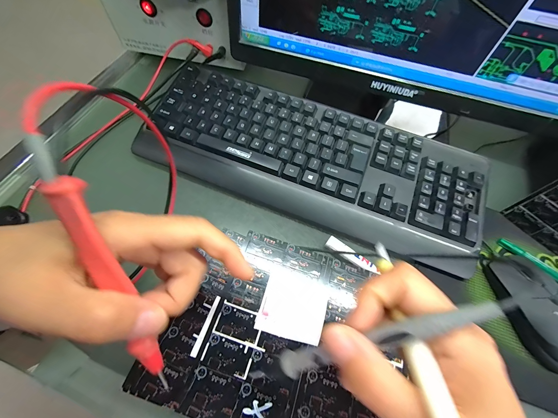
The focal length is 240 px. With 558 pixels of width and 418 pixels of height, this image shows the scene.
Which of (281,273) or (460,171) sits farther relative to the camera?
(460,171)

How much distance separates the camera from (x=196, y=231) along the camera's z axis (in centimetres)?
13.8

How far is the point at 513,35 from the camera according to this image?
24.0 centimetres

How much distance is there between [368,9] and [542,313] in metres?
0.352

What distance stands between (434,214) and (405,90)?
158 millimetres

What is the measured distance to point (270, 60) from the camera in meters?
0.334

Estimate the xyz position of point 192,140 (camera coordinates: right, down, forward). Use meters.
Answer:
(-0.109, -0.086, 0.307)

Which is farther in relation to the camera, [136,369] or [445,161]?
[445,161]

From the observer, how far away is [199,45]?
1.191ft

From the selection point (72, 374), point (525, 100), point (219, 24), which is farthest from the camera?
point (219, 24)

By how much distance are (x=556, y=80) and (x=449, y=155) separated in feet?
0.372

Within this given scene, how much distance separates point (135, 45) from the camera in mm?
384

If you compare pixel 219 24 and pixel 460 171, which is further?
pixel 219 24

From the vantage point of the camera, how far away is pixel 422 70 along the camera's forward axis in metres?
0.286

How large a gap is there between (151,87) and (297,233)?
0.303 m

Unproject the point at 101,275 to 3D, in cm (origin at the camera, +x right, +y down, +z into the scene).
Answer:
(-8.5, 3.2, 11.7)

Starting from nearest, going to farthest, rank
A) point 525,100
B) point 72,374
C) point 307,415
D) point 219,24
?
1. point 307,415
2. point 72,374
3. point 525,100
4. point 219,24

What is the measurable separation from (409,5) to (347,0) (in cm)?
6.1

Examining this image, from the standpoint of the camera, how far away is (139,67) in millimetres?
405

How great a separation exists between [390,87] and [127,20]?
1.256 feet

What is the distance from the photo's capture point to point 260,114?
1.060ft

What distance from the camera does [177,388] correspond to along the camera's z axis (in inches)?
7.29

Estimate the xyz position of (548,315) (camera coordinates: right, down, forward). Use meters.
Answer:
(0.259, 0.103, 0.235)
